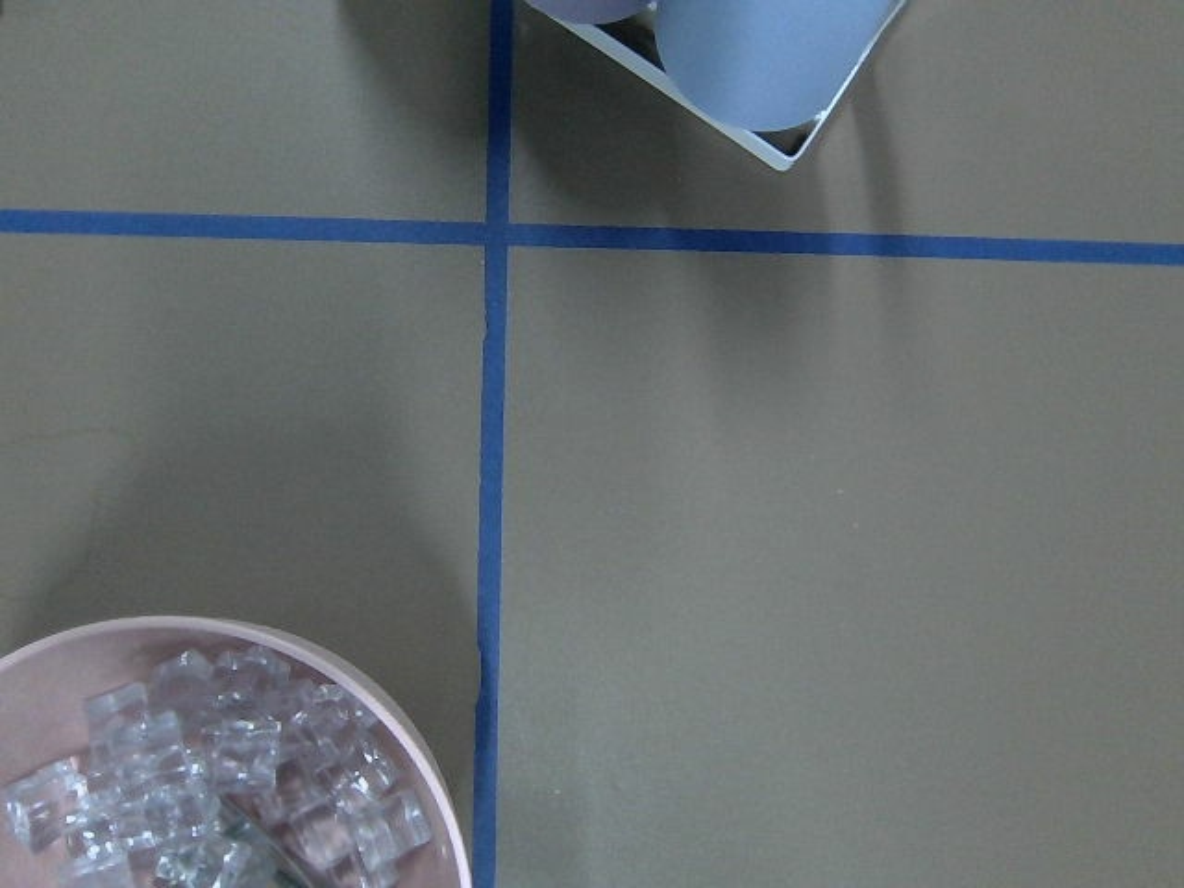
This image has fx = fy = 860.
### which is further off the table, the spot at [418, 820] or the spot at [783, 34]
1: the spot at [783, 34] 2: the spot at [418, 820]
1

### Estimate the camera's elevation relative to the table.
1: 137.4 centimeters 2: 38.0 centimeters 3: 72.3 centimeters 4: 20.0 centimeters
2

